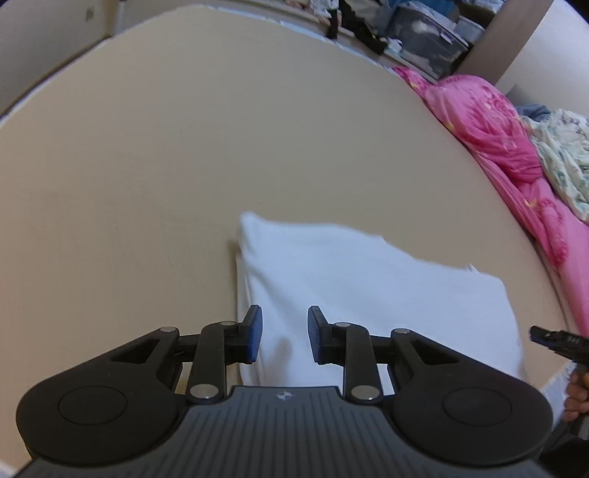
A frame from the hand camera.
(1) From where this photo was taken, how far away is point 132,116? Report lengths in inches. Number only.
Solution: 11.9
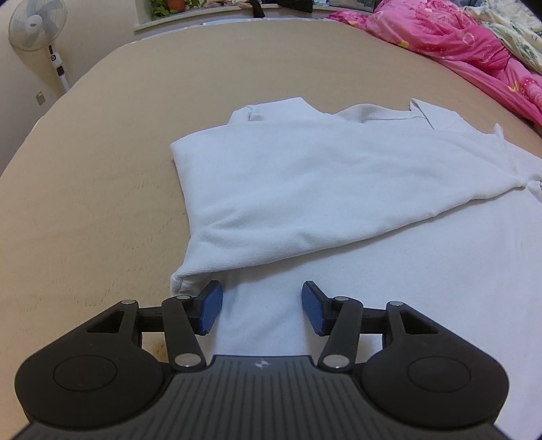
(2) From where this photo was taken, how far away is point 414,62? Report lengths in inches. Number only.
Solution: 23.3
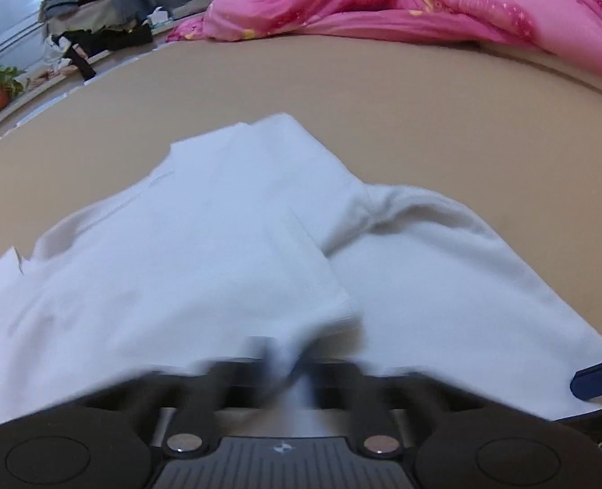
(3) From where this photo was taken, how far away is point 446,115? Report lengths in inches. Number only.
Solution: 14.4
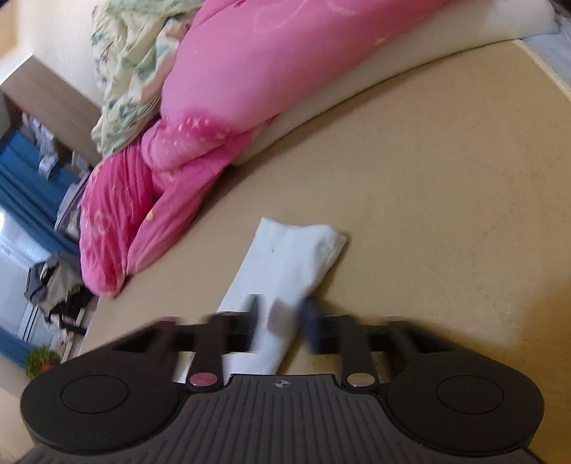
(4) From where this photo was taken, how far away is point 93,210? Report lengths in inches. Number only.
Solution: 23.6
